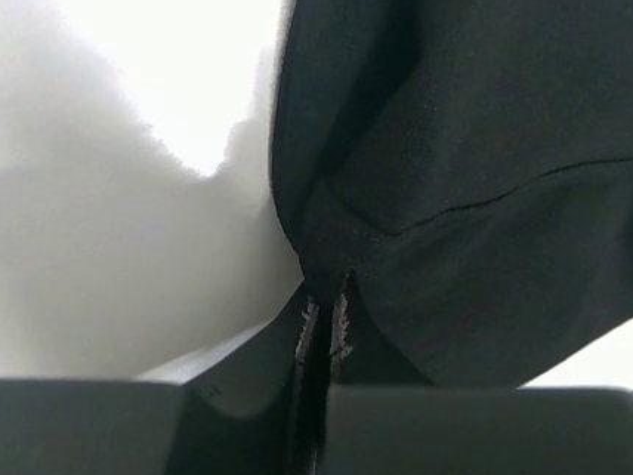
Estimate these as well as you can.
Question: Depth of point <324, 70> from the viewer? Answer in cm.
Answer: 11.8

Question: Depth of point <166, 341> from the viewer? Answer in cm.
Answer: 12.8

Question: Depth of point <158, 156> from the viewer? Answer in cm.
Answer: 10.5

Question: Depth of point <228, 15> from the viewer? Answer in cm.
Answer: 10.0

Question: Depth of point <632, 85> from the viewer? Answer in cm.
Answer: 19.2

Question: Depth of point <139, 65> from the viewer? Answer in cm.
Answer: 9.6

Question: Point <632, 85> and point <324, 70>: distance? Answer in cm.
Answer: 13.2

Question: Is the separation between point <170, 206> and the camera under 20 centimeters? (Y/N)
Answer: Y

